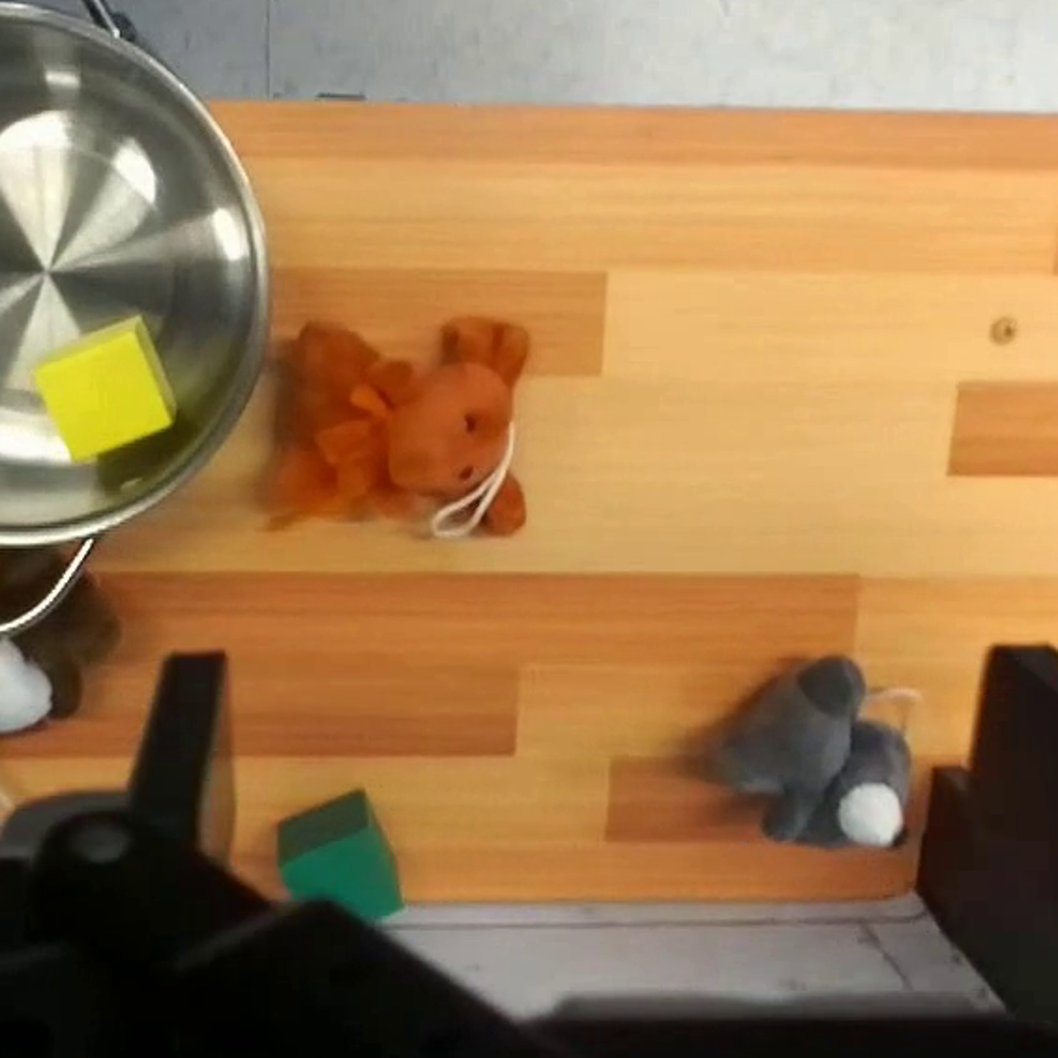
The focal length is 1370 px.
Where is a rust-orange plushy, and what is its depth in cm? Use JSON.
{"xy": [418, 427], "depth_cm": 39.3}
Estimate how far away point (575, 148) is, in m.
0.399
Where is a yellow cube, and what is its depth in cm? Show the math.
Pixel: (105, 388)
Edges: (49, 414), (162, 367)
Span in the image = sqrt((162 - 49)^2 + (414 - 367)^2) = 122 px
Actual span ≈ 3.4 cm
Depth = focal length * actual span / span in the image = 1370 * 3.4 / 122 = 38.2 cm
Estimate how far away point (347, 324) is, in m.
0.409
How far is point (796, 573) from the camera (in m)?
0.435
